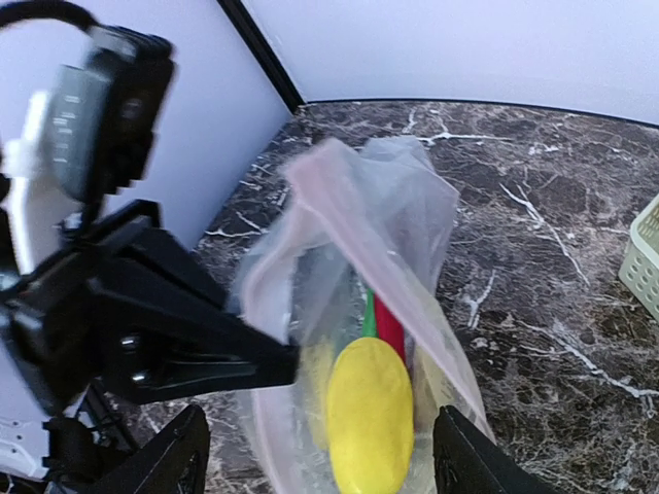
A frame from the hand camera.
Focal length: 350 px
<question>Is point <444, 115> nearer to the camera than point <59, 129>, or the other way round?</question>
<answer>Point <59, 129>.</answer>
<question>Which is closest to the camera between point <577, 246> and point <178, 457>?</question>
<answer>Point <178, 457>.</answer>
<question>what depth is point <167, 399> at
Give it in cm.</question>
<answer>13.1 cm.</answer>
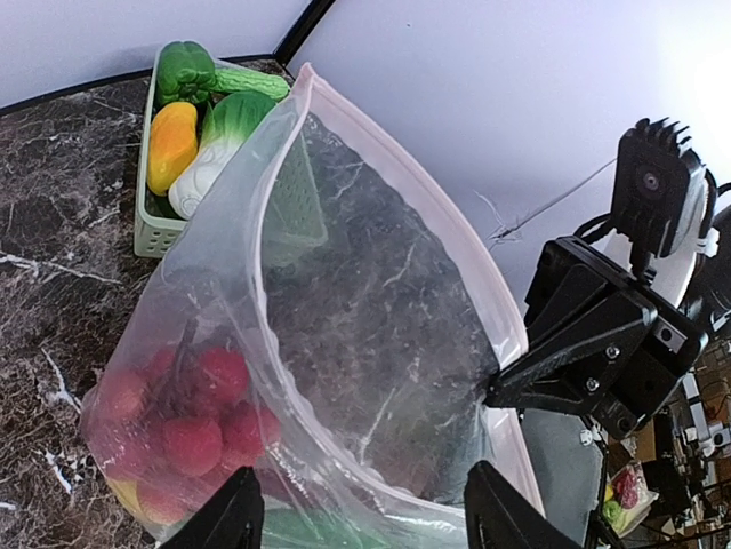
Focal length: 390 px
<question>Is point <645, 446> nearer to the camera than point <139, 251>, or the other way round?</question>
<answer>Point <139, 251>.</answer>
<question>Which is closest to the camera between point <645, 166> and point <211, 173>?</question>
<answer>Point <645, 166>.</answer>
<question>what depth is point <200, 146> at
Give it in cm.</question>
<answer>38.5 cm.</answer>
